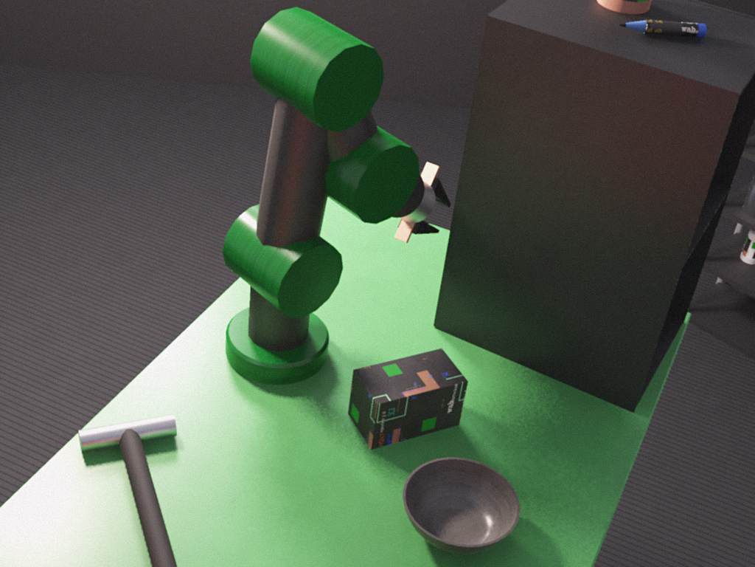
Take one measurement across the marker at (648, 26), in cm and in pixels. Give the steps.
Physical span: about 10.2 cm
Edge pixels: (618, 24), (705, 30)
Span in the image = sqrt((705 - 618)^2 + (30 - 24)^2) = 87 px
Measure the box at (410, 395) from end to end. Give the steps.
Physical span: about 15.3 cm
Edge pixels: (348, 413), (466, 380)
Span in the image = sqrt((466 - 348)^2 + (413 - 380)^2) = 123 px
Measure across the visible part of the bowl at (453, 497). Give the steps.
Physical span: about 12.2 cm
Edge pixels: (421, 465), (498, 542)
Span in the image = sqrt((498 - 421)^2 + (542 - 465)^2) = 109 px
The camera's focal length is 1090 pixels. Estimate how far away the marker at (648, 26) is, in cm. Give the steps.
Depth = focal length * physical span / span in the image = 1090 * 10.2 / 87 = 127.8 cm
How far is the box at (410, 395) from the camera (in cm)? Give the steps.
Depth = focal length * physical span / span in the image = 1090 * 15.3 / 123 = 135.6 cm
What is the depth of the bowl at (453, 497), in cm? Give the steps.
Depth = focal length * physical span / span in the image = 1090 * 12.2 / 109 = 122.0 cm
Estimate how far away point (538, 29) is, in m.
1.237
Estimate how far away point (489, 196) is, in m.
1.372
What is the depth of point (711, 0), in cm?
380.1
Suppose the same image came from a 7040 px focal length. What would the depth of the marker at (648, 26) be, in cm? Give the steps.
Depth = focal length * physical span / span in the image = 7040 * 10.2 / 87 = 825.4 cm
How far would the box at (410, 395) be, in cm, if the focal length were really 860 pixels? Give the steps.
Depth = focal length * physical span / span in the image = 860 * 15.3 / 123 = 107.0 cm
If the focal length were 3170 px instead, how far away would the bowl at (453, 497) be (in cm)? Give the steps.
Depth = focal length * physical span / span in the image = 3170 * 12.2 / 109 = 354.8 cm
